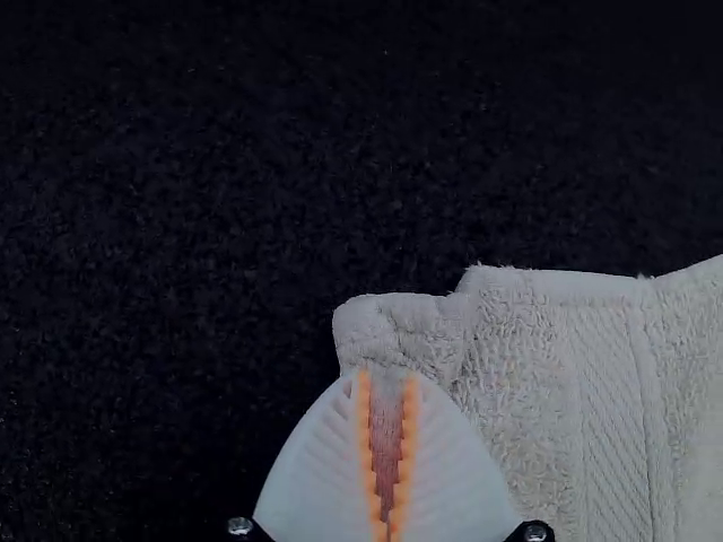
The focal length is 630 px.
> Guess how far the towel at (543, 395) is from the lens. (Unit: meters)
approx. 0.129 m
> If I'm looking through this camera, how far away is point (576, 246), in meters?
approx. 0.143 m
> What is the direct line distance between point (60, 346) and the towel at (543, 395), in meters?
approx. 0.100 m
